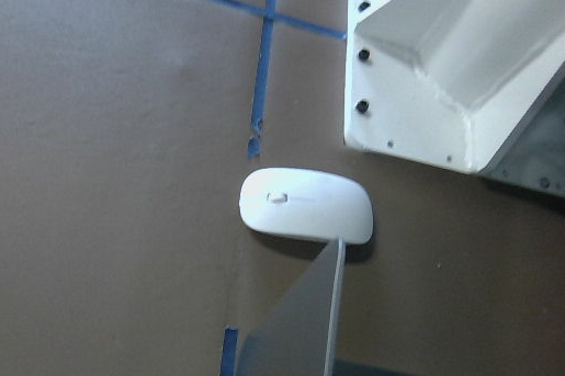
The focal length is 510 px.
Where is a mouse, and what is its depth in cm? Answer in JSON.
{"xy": [304, 204], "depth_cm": 39.4}
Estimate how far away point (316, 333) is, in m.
0.183
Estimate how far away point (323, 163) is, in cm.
43.9
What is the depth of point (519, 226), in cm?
47.3
